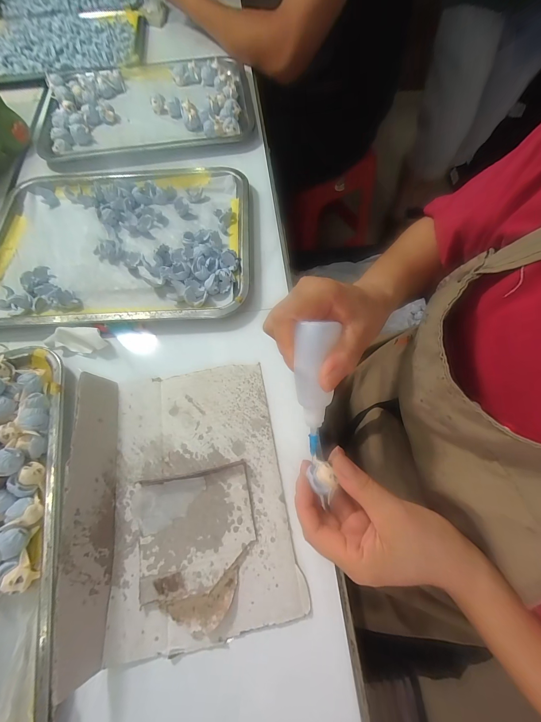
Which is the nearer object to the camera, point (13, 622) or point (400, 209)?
point (13, 622)

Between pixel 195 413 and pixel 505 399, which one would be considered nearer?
pixel 505 399

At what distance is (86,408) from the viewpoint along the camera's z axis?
27.6 centimetres

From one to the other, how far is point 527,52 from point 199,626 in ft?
4.860

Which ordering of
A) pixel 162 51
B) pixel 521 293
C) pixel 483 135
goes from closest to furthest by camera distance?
pixel 521 293 → pixel 162 51 → pixel 483 135

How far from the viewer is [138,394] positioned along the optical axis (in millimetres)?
322

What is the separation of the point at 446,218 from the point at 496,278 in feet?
0.400

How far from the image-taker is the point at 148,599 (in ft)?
0.801

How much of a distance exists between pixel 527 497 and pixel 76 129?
74.6 cm

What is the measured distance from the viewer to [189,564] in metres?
0.256

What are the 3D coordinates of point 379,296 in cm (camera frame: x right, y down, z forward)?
(9.2, -5.4, 25.2)

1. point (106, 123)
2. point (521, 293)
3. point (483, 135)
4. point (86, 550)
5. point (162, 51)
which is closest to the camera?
point (521, 293)

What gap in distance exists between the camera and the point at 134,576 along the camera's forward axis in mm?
254

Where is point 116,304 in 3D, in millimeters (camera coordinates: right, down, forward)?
(-195, -72, 380)

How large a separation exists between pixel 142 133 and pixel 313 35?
0.388 metres

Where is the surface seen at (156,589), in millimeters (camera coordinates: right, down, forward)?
(-94, 189, 248)

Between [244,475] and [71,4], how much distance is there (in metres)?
1.108

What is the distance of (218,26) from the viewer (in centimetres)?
58.9

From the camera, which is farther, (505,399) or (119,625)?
(119,625)

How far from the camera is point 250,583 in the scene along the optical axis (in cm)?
25.1

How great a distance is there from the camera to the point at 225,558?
25.6cm

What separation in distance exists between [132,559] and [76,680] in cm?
7.4

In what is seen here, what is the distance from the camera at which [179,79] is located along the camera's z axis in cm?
55.6
